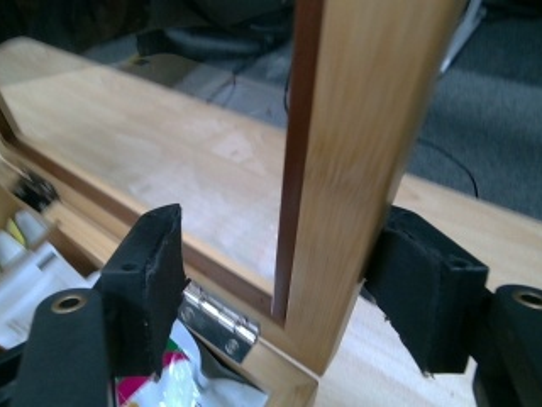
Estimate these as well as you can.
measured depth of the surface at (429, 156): 46.8 in
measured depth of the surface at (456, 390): 7.8 in
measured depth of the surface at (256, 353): 5.6 in
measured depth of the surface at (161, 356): 3.1 in
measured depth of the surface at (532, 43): 59.8 in
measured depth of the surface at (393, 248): 3.3 in
